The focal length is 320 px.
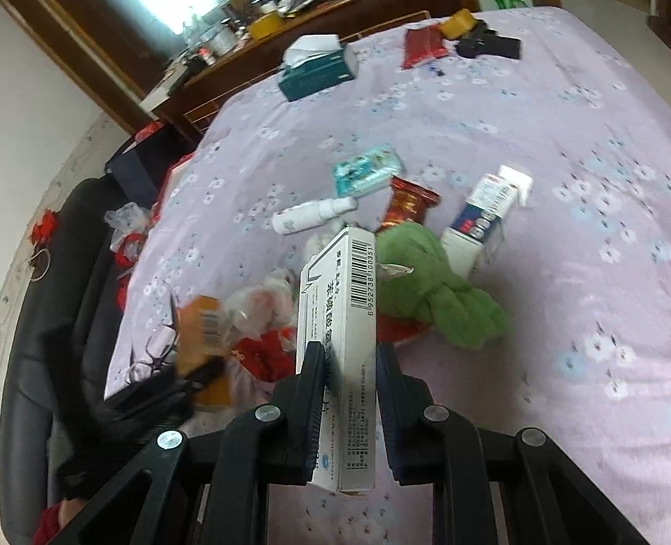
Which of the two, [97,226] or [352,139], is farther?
[97,226]

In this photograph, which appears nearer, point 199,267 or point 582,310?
point 582,310

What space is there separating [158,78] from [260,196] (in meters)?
1.127

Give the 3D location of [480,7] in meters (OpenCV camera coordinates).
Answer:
(0.404, -0.752, 0.611)

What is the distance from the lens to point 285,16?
2.400ft

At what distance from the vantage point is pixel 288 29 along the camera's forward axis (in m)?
0.713

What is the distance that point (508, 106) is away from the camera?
1.060 feet

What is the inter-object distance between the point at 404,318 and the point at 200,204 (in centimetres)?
45.4

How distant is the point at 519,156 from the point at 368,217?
180 mm

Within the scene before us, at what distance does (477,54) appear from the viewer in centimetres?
39.6

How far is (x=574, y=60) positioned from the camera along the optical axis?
30.3cm

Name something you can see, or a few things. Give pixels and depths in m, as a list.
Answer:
- barcode (362, 275): 0.125 m
- red wrapper (410, 206): 0.289 m
- green cloth (436, 293): 0.218 m
- teal packet (364, 168): 0.349 m
- white bottle (310, 214): 0.356 m
- toothpaste box (482, 214): 0.241 m

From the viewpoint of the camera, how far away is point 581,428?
0.158 metres

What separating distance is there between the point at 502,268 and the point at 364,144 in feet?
0.834

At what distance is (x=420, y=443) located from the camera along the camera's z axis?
70 millimetres

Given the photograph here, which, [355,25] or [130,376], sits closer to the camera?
[130,376]

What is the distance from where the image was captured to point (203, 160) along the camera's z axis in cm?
63.4

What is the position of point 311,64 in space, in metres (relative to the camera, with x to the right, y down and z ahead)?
(-0.047, -0.387, 0.512)
